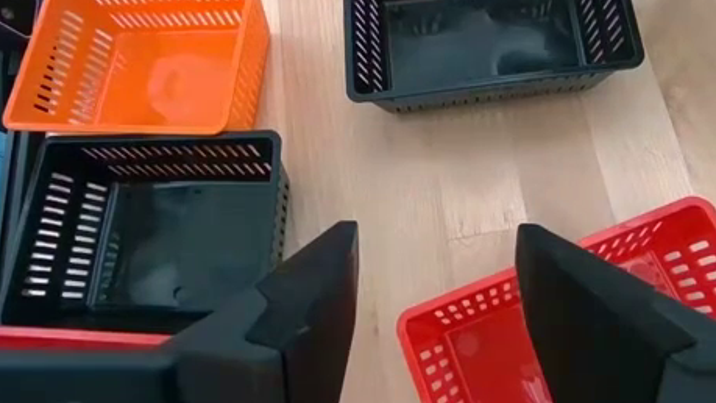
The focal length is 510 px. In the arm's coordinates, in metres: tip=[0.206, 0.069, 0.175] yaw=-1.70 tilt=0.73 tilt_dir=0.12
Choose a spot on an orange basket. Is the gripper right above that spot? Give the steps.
Orange basket: pixel (142, 64)
Spot straight below the gripper: (477, 294)
Error right in the picture ≈ -0.248 m
Error up in the picture ≈ 0.178 m
Picture right, in the arm's axes = (cos(yaw), sin(yaw)) = (cos(-1.70), sin(-1.70)) = (-0.129, -0.992)
Picture up, in the arm's axes = (-sin(yaw), cos(yaw)) = (0.992, -0.129)
Move = error right × picture right + error up × picture up = -0.248 × (-0.129, -0.992) + 0.178 × (0.992, -0.129) = (0.209, 0.223) m
New position = tip + move = (0.206, 0.069) + (0.209, 0.223) = (0.415, 0.292) m
Distance to move = √(0.209² + 0.223²) = 0.306 m
Lined up (within 0.02 m)? 0.306 ≥ 0.02, so no
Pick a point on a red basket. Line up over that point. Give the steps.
Red basket: pixel (462, 333)
Spot straight below the gripper: (477, 294)
Error right in the picture ≈ -0.013 m
Error up in the picture ≈ -0.017 m
Picture right, in the arm's axes = (cos(yaw), sin(yaw)) = (cos(-1.70), sin(-1.70)) = (-0.129, -0.992)
Picture up, in the arm's axes = (-sin(yaw), cos(yaw)) = (0.992, -0.129)
Move = error right × picture right + error up × picture up = -0.013 × (-0.129, -0.992) + (-0.017) × (0.992, -0.129) = (-0.015, 0.015) m
New position = tip + move = (0.206, 0.069) + (-0.015, 0.015) = (0.191, 0.084) m
Distance to move = √((-0.015)² + 0.015²) = 0.021 m
Lined up to begin with (within 0.02 m)? 0.021 ≥ 0.02, so no
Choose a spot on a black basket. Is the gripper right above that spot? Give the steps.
Black basket: pixel (150, 235)
Spot straight below the gripper: (477, 294)
Error right in the picture ≈ -0.222 m
Error up in the picture ≈ 0.046 m
Picture right, in the arm's axes = (cos(yaw), sin(yaw)) = (cos(-1.70), sin(-1.70)) = (-0.129, -0.992)
Picture up, in the arm's axes = (-sin(yaw), cos(yaw)) = (0.992, -0.129)
Move = error right × picture right + error up × picture up = -0.222 × (-0.129, -0.992) + 0.046 × (0.992, -0.129) = (0.074, 0.214) m
New position = tip + move = (0.206, 0.069) + (0.074, 0.214) = (0.280, 0.283) m
Distance to move = √(0.074² + 0.214²) = 0.226 m
Lined up (within 0.02 m)? 0.226 ≥ 0.02, so no
